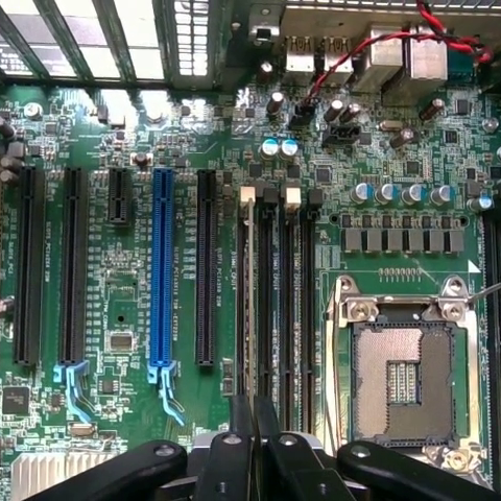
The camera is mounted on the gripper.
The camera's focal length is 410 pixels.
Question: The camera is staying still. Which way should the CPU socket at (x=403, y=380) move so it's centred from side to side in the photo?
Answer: Left

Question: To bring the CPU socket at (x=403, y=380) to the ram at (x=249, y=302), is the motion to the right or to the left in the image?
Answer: Left

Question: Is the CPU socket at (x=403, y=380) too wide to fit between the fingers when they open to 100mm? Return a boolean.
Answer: False

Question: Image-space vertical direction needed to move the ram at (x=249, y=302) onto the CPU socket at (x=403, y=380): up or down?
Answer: Down

